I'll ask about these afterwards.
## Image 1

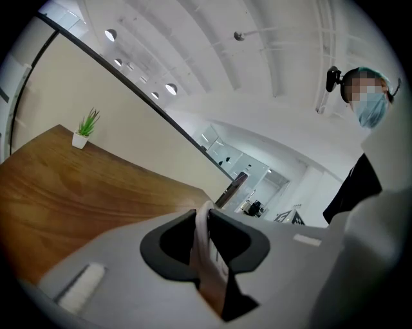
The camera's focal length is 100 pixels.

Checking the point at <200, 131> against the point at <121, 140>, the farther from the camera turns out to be the point at <200, 131>.
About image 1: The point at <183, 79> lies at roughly 3.70 meters from the camera.
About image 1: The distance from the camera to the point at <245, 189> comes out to 3.48 meters.
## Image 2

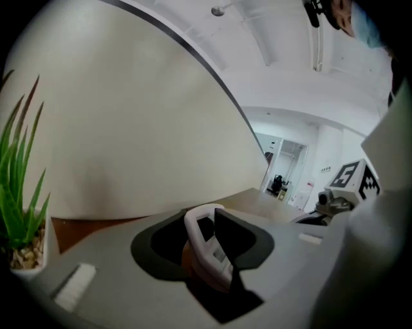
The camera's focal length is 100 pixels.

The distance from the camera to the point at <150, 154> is 0.11 meters.
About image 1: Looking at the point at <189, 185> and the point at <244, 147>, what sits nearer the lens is the point at <189, 185>.
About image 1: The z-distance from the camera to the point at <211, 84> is 3.40 meters.
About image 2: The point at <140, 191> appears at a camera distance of 0.11 meters.
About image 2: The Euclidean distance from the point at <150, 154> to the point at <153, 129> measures 0.03 meters.
